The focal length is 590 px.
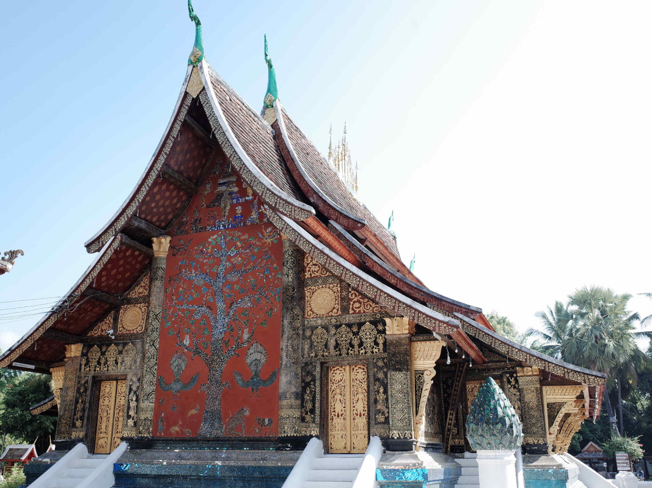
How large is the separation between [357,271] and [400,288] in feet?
2.43

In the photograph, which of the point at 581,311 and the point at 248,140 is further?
the point at 581,311

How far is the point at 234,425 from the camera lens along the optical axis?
7.84 m

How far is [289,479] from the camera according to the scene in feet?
21.7

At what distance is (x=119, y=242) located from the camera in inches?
336

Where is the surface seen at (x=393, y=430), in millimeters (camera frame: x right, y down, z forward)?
(822, 2264, 7121)

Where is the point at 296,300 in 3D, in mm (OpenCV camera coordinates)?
(-414, 781, 8126)

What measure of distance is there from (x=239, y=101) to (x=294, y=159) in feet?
5.52

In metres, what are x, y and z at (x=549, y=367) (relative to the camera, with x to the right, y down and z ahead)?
(3.07, 1.70, 8.08)

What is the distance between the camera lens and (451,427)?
8.94 meters

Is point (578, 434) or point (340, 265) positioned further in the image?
point (578, 434)

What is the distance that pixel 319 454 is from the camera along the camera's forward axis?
24.1 ft

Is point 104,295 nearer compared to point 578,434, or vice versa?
point 104,295

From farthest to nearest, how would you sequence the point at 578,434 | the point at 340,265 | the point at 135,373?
the point at 578,434 → the point at 135,373 → the point at 340,265

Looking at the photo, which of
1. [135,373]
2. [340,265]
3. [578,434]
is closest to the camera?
[340,265]

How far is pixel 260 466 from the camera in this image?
736 cm

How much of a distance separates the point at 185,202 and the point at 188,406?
3.14 m

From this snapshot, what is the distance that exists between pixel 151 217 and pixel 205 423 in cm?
317

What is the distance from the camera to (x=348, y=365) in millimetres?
7756

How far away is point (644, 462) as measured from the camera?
2753 centimetres

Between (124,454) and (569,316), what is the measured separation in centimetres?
2705

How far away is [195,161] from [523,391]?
603cm

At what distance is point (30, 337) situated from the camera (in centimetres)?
876
